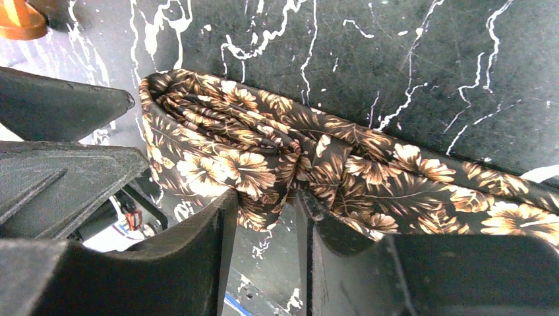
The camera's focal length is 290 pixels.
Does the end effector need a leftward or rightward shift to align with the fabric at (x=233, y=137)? left
